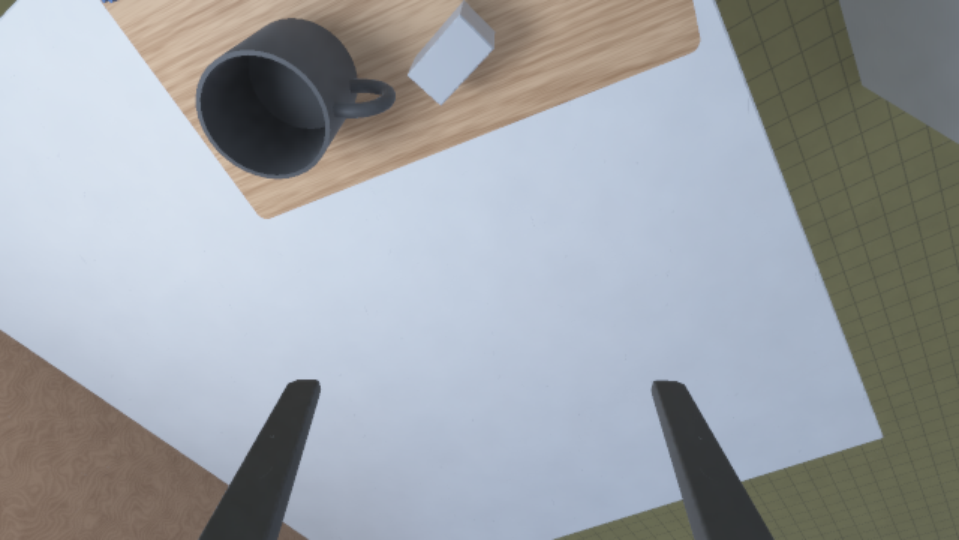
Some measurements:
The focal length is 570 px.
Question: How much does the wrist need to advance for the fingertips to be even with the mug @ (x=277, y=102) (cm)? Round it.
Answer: About 34 cm

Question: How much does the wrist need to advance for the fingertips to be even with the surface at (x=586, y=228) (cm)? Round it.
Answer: About 34 cm

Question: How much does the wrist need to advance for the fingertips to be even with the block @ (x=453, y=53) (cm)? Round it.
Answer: About 30 cm

